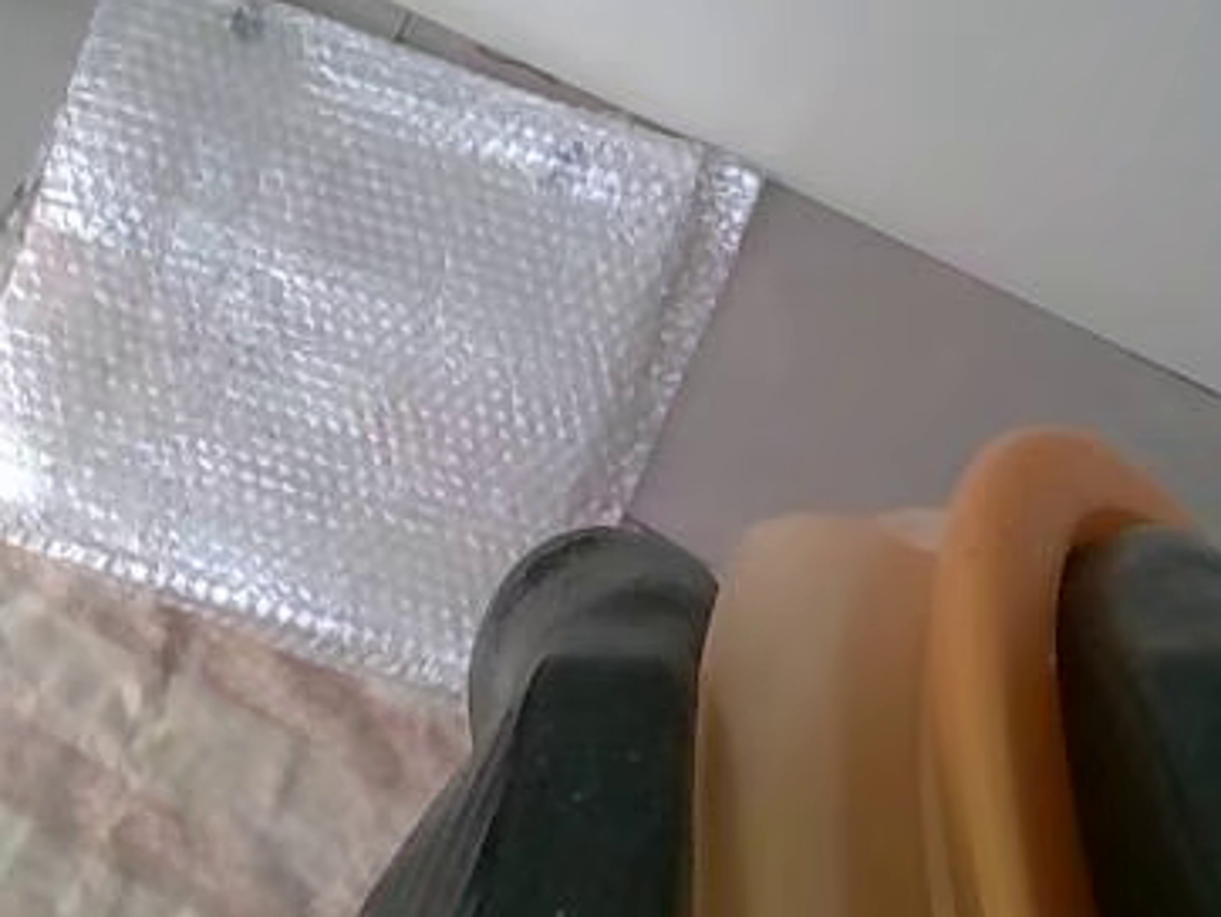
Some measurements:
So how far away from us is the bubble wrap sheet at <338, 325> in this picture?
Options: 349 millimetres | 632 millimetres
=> 632 millimetres
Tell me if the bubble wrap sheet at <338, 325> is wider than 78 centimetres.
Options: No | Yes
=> No
